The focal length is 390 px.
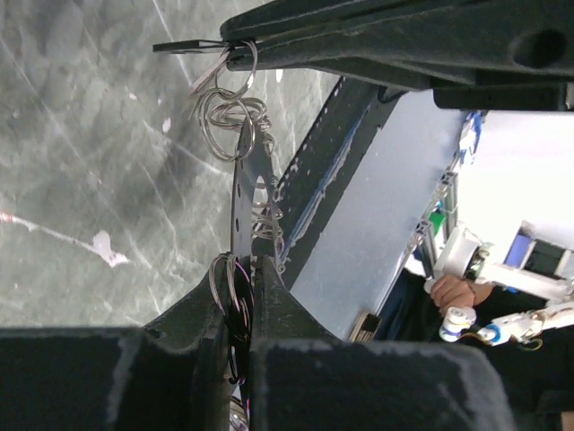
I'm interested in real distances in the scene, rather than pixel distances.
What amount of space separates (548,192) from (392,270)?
4.828 ft

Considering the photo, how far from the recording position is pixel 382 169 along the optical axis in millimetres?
528

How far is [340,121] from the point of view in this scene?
39.1cm

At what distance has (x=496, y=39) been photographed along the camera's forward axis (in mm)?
90

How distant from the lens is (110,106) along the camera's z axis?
0.643 feet

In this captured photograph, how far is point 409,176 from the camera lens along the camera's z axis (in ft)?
2.096

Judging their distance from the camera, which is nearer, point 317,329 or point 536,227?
point 317,329

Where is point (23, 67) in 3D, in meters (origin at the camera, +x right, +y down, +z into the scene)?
(-0.113, -0.063, 0.158)

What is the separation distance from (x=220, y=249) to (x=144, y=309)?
7.6cm

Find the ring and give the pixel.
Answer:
(236, 100)

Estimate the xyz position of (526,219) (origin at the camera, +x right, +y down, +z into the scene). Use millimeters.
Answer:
(1264, 21, 2110)

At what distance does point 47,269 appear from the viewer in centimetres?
20.0

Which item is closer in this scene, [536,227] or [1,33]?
[1,33]

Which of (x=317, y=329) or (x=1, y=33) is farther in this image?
(x=1, y=33)

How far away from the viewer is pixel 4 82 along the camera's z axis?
155 mm

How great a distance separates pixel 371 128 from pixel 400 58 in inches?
14.18

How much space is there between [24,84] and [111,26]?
5.0 cm

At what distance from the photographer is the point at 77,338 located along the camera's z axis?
3.3cm
